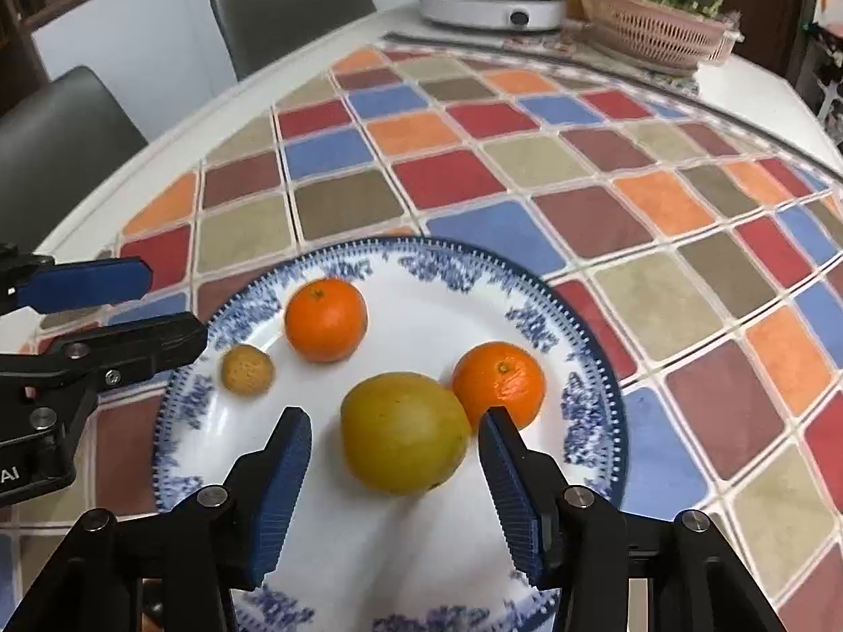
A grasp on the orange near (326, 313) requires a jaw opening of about 38 mm.
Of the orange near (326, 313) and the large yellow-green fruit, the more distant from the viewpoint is the orange.
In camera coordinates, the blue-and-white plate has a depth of 136 mm.
